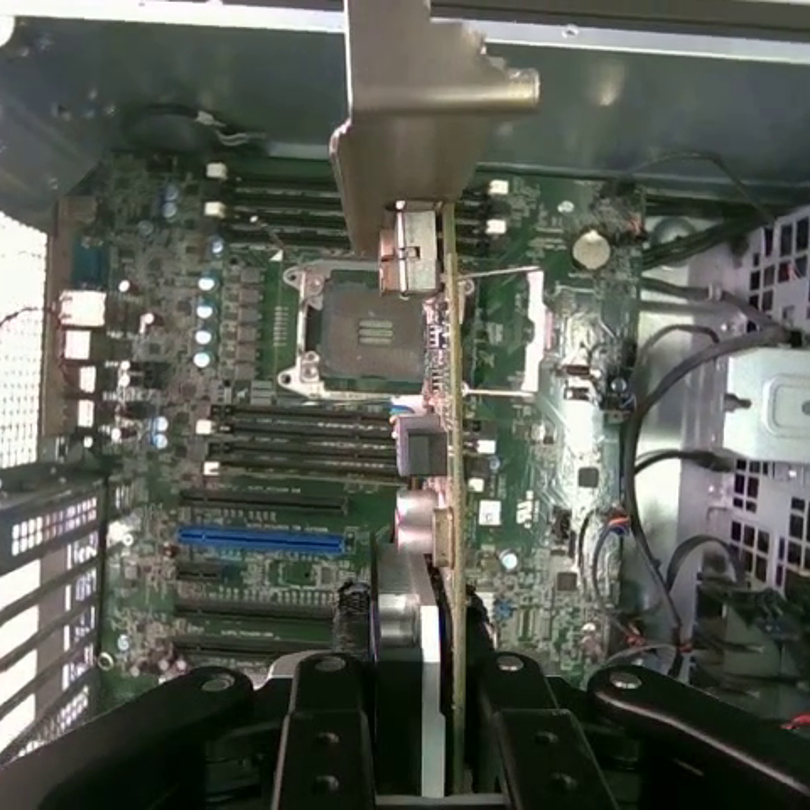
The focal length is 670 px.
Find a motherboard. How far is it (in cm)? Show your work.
Location: (248, 383)
Edges: (66, 425), (616, 436)
Size in pixels = sqrt((616 - 66)^2 + (436 - 425)^2) = 550 px
Physical size ≈ 29.4 cm
Distance = focal length * physical size / size in pixels = 670 * 29.4 / 550 = 35.8 cm
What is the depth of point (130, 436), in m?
0.363
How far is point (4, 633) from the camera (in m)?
0.271
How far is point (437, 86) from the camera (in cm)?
9.0
